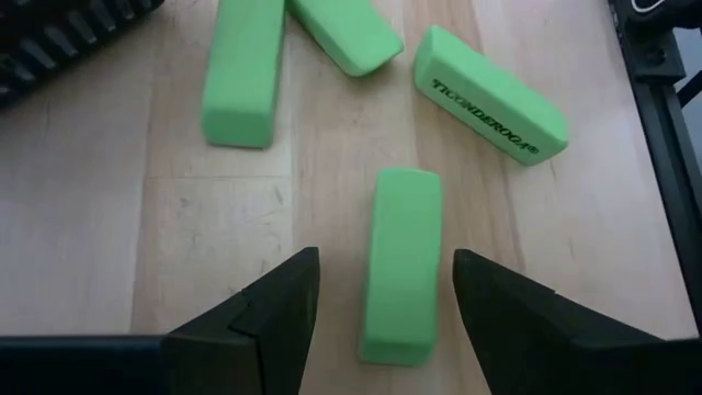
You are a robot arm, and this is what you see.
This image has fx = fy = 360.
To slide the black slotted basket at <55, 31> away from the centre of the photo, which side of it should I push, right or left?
right
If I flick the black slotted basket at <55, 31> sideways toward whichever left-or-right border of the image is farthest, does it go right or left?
right
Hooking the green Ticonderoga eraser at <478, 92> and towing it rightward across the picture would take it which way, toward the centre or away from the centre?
away from the centre
